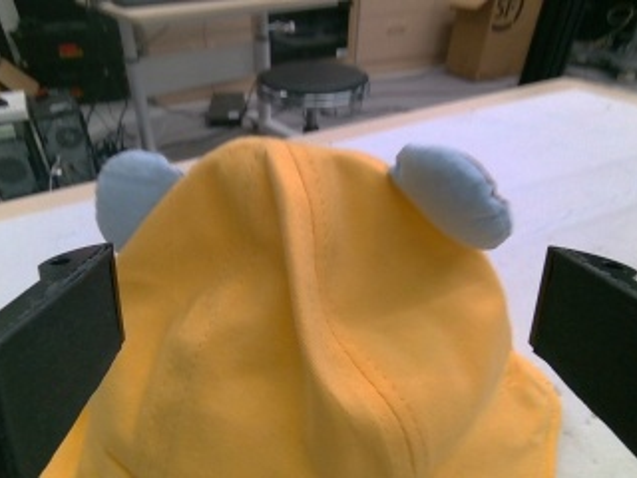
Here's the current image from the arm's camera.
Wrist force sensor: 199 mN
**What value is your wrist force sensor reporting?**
My wrist force sensor reads 199 mN.

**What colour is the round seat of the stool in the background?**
Black

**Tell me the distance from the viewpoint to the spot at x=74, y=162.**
roughly 142.5 centimetres

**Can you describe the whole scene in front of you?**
A soft fabric item with two rounded parts sticking out at its top is on a pale tabletop, between the dark jaws of your gripper. Behind the table there are a round stool, a desk, a cardboard box and some equipment with cables on the floor.

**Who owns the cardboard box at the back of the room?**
I can't tell from the photo who owns the cardboard box.

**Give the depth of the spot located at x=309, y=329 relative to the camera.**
roughly 12.7 centimetres

